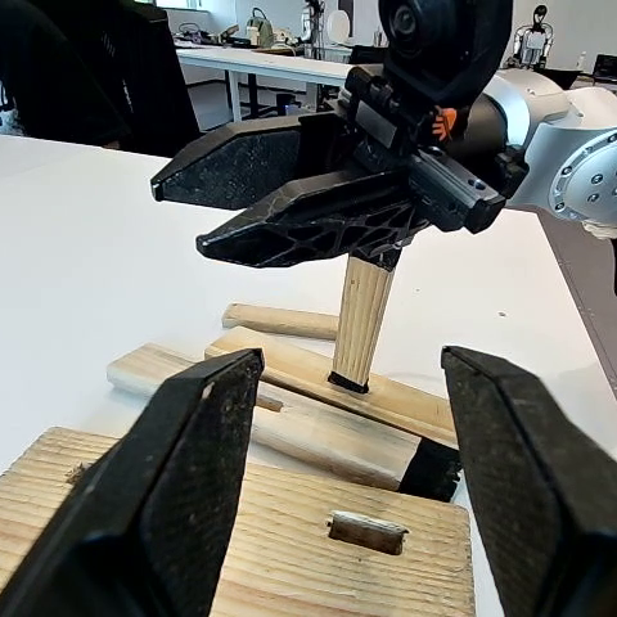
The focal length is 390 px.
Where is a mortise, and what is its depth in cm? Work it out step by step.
Position in the image: (375, 534)
Edges: (328, 521), (403, 541)
Size in pixels = sqrt((403 - 328)^2 + (541 - 521)^2) = 78 px
Physical size: about 3.7 cm
Depth = focal length * physical size / size in pixels = 390 * 3.7 / 78 = 18.5 cm
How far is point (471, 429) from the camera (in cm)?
8.3
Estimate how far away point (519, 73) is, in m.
0.200
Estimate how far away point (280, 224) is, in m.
0.131
